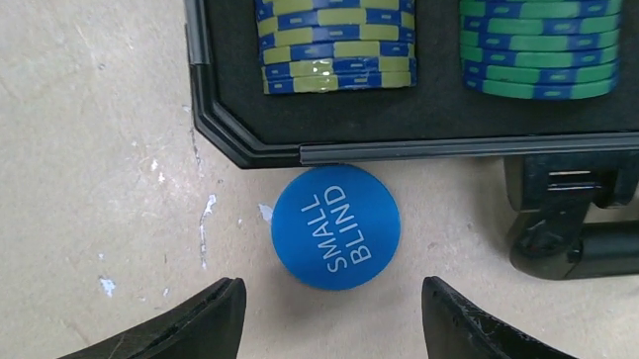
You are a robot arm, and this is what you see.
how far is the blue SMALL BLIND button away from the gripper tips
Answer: 0.029 m
